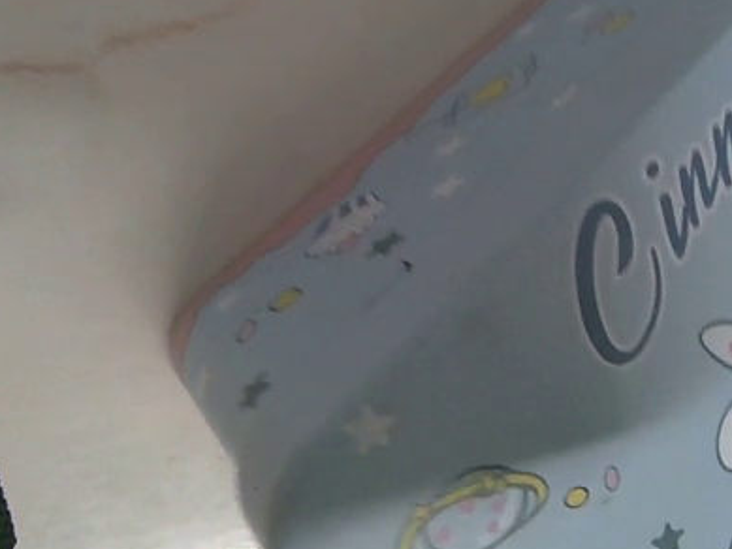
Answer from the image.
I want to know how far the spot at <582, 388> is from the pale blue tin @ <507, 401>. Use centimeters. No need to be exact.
1 cm
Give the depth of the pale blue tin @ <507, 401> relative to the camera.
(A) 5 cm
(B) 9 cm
(B)
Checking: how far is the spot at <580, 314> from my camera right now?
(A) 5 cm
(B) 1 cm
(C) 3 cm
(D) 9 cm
(D)
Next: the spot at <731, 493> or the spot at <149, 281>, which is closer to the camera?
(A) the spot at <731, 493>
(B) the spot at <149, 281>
(A)
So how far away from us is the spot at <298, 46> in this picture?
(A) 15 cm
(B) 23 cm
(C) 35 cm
(A)
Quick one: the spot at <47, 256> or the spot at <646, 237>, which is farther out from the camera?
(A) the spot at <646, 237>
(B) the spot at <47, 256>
(B)
